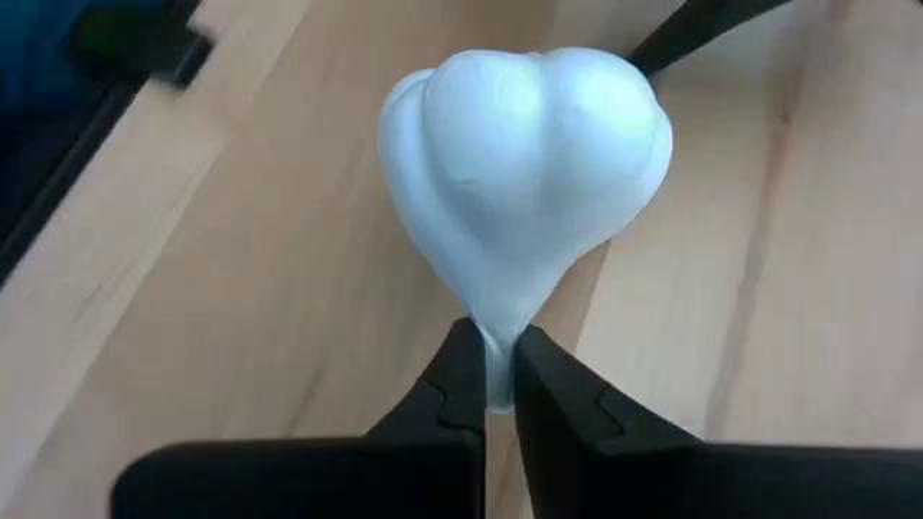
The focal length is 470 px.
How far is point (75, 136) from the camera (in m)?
0.17
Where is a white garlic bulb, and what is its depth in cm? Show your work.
Pixel: (527, 160)
Endpoints: (424, 257), (672, 141)
Size in the image = √((672 - 424)² + (257 - 141)²) = 274 px
Real size ≈ 5.9 cm
Depth = focal length × real size / size in the image = 470 × 5.9 / 274 = 10.1 cm
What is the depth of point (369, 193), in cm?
15.7
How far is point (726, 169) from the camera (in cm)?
15.5
